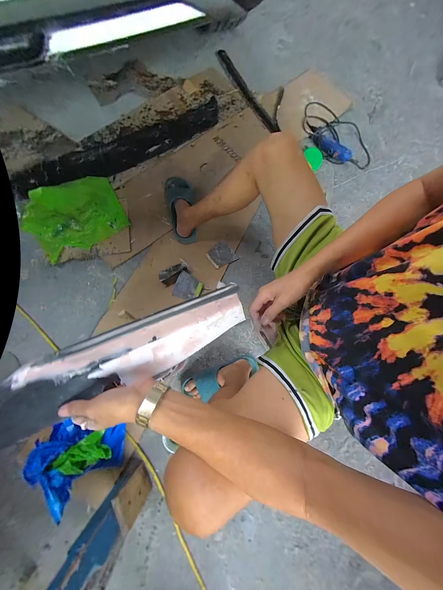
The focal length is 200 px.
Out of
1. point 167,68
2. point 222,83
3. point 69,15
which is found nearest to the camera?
point 69,15

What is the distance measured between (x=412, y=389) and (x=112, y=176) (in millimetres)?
1140

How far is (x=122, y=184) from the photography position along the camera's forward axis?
2.949ft

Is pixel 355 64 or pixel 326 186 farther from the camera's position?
pixel 355 64

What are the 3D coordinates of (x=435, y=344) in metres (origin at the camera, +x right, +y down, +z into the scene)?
(0.198, 0.046, 0.188)

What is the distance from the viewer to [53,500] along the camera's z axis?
0.556 metres

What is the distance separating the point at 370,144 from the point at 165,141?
3.107 ft

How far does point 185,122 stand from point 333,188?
763 mm

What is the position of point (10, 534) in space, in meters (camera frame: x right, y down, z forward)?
(-0.638, 0.728, 0.615)

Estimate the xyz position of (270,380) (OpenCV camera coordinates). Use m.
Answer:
(0.093, 0.163, 0.386)

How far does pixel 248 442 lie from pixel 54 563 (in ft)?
2.846

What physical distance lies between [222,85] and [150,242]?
0.898m

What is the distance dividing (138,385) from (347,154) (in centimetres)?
118.8

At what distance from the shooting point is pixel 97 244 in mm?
808

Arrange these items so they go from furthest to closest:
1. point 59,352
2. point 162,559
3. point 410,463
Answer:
point 162,559 > point 59,352 > point 410,463

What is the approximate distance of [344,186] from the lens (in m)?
0.898

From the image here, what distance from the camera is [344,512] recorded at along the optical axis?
190mm

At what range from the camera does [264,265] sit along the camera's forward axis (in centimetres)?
81.3

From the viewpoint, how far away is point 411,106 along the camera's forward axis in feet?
3.327

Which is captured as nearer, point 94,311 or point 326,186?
point 94,311

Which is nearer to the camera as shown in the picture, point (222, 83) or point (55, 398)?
point (55, 398)

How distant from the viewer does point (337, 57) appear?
1.068 meters

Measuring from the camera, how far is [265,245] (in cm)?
82.1
